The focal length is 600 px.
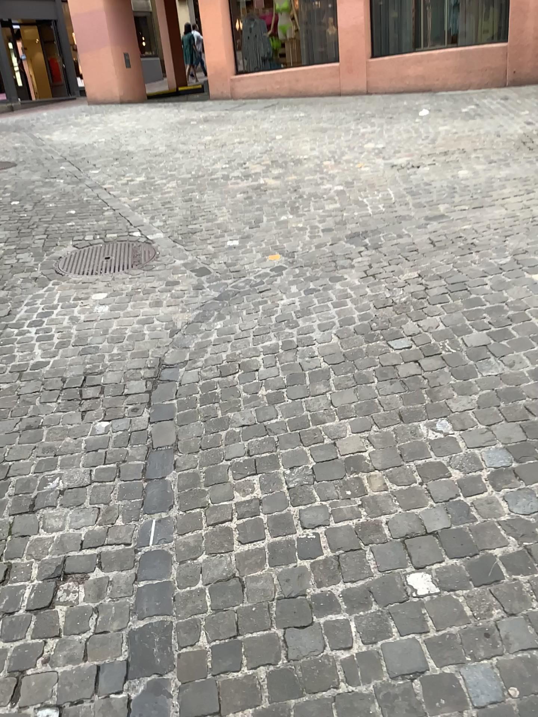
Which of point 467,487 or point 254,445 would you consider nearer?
point 467,487

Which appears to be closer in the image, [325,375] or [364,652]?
[364,652]

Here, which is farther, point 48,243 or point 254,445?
point 48,243

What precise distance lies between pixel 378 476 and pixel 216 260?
2414 mm

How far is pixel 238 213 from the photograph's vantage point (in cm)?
496

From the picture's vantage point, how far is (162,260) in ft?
13.8

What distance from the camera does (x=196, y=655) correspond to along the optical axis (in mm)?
1578

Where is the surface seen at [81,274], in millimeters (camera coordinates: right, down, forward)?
(-1288, -527, 4121)

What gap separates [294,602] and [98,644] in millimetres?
554

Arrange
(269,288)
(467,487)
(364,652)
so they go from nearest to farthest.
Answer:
(364,652), (467,487), (269,288)

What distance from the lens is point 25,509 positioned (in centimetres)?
213

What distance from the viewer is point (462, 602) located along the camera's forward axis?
1.59m

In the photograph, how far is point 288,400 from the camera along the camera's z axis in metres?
2.51

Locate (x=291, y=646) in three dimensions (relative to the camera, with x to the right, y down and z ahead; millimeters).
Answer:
(62, 773, 1555)

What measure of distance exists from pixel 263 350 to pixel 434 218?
6.89 ft

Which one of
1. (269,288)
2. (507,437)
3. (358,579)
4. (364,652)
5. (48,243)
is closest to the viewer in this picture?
(364,652)

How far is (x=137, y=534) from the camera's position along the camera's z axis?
199cm

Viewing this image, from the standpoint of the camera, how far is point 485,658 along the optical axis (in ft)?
4.74

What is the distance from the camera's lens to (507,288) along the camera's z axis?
118 inches

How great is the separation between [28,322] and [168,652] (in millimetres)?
2377

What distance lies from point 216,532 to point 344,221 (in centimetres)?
310

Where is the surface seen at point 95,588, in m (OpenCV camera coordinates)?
(-0.52, 0.72, 1.81)

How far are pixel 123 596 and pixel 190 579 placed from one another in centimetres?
20
